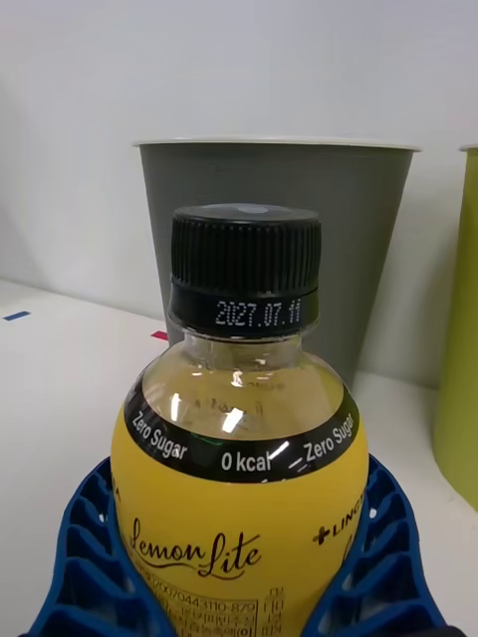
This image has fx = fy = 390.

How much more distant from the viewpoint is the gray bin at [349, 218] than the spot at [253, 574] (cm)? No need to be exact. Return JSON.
{"estimate_cm": 14}
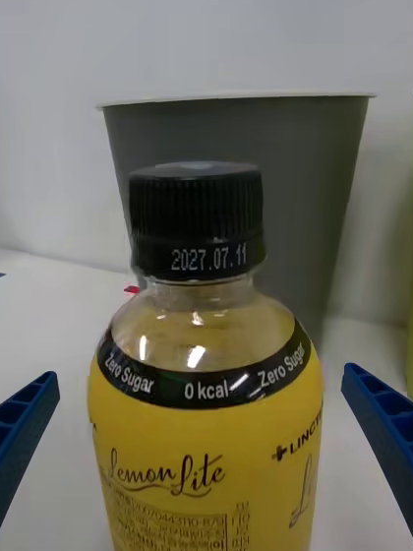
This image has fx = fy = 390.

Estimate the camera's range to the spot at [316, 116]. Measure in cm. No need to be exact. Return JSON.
{"estimate_cm": 22}
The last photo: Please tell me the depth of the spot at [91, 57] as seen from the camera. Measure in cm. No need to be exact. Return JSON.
{"estimate_cm": 46}
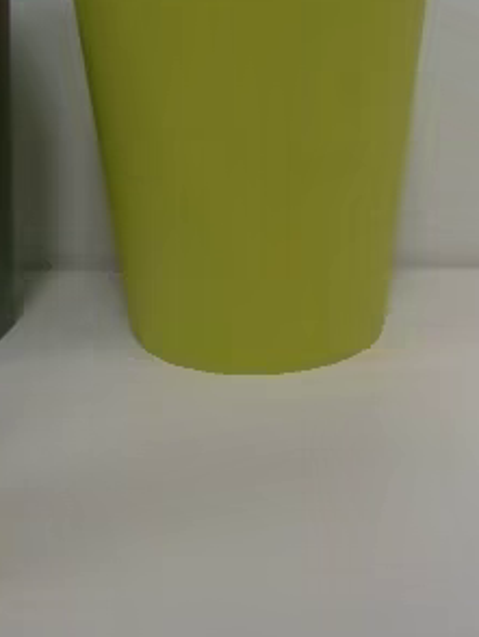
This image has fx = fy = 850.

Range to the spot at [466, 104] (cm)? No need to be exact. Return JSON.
{"estimate_cm": 58}
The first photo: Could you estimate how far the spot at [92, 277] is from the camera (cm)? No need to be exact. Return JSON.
{"estimate_cm": 62}
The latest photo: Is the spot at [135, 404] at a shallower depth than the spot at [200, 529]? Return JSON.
{"estimate": false}
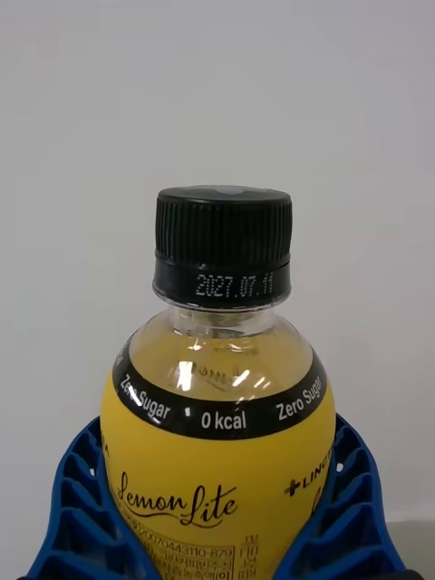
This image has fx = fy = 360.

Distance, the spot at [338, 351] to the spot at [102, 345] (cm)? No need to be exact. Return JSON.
{"estimate_cm": 22}
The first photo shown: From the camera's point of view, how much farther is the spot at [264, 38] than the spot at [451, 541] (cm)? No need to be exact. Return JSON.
{"estimate_cm": 13}
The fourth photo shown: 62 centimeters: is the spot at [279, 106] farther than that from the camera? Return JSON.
{"estimate": false}
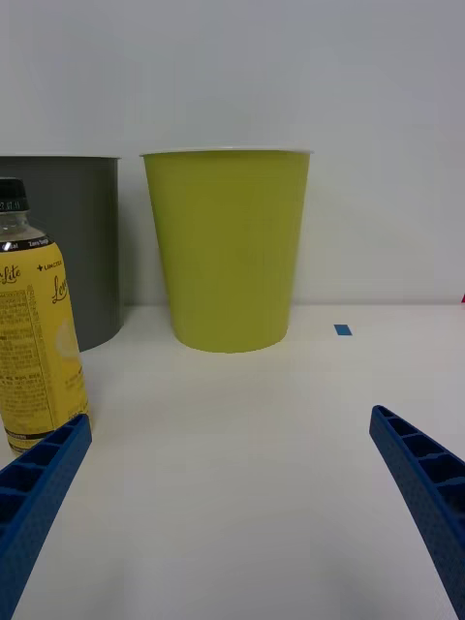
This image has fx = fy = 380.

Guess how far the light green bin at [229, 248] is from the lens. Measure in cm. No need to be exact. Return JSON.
{"estimate_cm": 41}
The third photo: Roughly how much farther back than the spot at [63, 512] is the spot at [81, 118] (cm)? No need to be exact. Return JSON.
{"estimate_cm": 24}
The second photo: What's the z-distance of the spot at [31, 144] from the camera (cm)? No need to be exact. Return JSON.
{"estimate_cm": 56}
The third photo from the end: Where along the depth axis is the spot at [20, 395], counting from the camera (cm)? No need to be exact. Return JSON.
{"estimate_cm": 45}
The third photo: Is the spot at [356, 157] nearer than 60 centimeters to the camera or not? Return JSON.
{"estimate": true}
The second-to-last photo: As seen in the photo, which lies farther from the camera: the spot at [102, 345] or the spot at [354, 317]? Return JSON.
{"estimate": "spot at [102, 345]"}
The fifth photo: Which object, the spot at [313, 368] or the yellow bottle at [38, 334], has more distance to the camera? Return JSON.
{"estimate": "spot at [313, 368]"}
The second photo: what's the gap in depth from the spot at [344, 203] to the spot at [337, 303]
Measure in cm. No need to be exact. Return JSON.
{"estimate_cm": 16}
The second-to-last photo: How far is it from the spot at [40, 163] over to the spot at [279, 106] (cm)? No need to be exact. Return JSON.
{"estimate_cm": 23}
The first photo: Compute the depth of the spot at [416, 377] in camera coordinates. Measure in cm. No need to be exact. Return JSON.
{"estimate_cm": 42}
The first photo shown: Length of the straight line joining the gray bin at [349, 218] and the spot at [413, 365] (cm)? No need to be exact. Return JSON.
{"estimate_cm": 25}
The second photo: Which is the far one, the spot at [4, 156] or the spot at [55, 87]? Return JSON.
{"estimate": "spot at [4, 156]"}
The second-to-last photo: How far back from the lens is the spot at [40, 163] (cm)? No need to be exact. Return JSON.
{"estimate_cm": 33}
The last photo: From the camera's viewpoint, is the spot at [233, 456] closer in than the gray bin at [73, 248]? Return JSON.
{"estimate": true}
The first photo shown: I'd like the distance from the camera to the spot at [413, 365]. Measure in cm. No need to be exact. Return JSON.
{"estimate_cm": 42}
